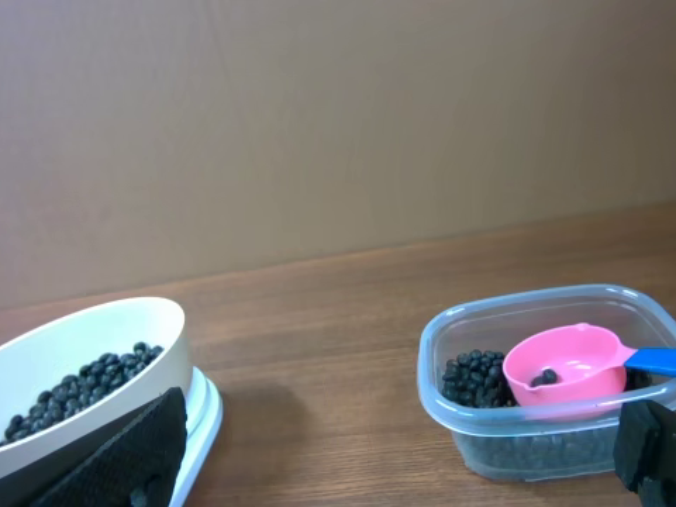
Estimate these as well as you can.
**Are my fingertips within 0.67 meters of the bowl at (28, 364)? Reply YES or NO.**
YES

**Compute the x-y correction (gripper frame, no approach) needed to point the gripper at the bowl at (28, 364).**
left by 0.302 meters, down by 0.158 meters

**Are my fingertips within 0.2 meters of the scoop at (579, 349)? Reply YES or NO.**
NO

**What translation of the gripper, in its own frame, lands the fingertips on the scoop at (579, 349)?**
right by 0.116 meters, down by 0.119 meters, forward by 0.185 meters

